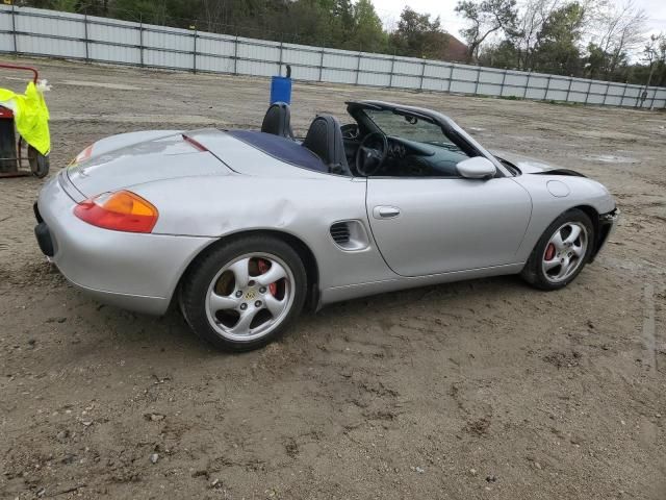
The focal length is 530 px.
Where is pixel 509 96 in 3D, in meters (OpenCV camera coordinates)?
(12.62, -10.98, 37.75)

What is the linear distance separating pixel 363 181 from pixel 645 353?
2.06 metres

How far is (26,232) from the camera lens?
4191 mm

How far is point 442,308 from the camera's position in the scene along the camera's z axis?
3.57m

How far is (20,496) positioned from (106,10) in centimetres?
4110

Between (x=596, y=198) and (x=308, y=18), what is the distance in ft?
160

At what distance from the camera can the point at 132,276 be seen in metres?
2.40

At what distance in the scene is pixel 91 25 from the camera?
80.8 feet

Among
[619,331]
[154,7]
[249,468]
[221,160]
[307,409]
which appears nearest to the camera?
[249,468]

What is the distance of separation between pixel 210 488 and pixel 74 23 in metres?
27.5

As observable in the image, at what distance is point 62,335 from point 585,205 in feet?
11.7

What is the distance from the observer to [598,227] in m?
4.08

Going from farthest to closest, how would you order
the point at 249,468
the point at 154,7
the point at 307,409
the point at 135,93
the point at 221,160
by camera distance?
the point at 154,7 > the point at 135,93 > the point at 221,160 > the point at 307,409 > the point at 249,468

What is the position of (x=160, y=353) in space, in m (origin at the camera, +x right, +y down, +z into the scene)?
(-0.89, 0.54, 2.74)

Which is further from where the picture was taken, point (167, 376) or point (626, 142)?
point (626, 142)

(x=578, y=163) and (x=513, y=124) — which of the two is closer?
(x=578, y=163)

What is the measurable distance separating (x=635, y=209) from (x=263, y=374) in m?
6.27

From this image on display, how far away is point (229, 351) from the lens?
2.75 metres

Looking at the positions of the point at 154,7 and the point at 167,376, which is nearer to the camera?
the point at 167,376

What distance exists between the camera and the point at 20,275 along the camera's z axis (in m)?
3.44

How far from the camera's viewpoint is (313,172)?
2.91m

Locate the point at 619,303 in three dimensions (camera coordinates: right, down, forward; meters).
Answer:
(2.15, 0.40, 3.96)

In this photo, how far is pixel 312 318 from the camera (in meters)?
3.27
